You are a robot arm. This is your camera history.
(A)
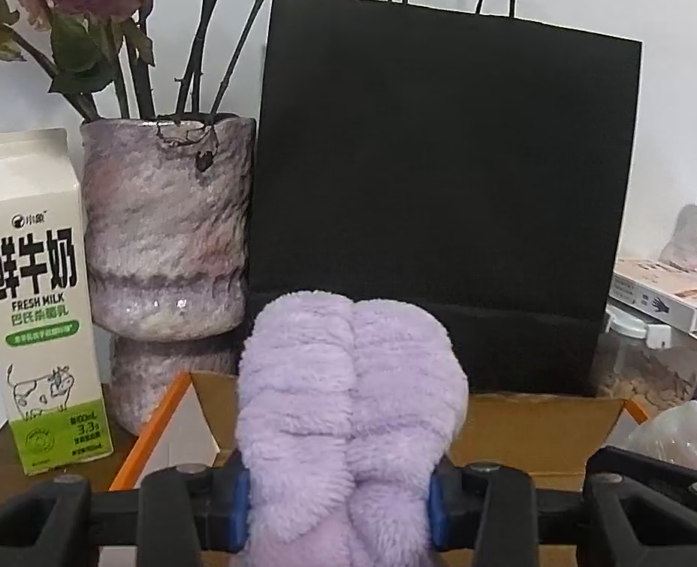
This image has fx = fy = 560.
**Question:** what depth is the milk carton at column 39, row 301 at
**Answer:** About 31.7 centimeters

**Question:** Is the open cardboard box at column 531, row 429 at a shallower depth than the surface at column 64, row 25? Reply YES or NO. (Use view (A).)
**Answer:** NO

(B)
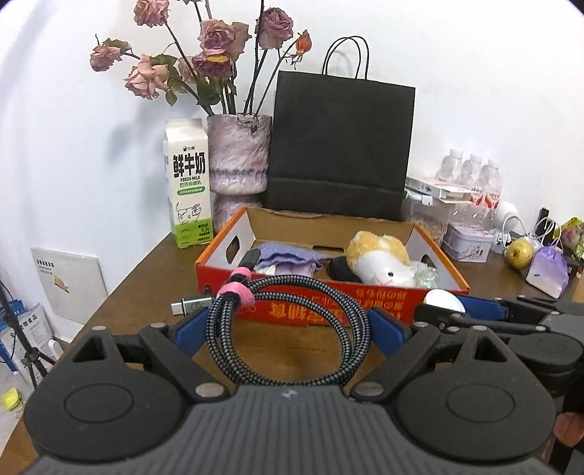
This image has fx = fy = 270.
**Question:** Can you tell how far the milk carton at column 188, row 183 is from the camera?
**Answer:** About 44.1 centimeters

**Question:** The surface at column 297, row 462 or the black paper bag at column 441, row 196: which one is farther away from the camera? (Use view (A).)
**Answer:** The black paper bag at column 441, row 196

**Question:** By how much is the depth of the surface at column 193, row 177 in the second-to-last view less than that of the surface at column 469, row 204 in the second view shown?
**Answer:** 19.8 centimeters

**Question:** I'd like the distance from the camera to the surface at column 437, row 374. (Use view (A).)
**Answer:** About 13.2 centimeters

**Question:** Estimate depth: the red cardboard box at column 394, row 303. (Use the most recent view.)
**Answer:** About 28.5 centimeters

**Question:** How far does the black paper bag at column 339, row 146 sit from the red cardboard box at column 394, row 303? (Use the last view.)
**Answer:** About 29.4 centimeters

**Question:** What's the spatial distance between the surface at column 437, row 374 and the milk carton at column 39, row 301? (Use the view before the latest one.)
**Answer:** About 28.5 centimeters

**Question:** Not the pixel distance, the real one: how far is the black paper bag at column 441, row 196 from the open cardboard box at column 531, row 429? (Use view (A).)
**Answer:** About 17.8 centimeters

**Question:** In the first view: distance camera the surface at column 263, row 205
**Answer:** About 35.6 centimeters

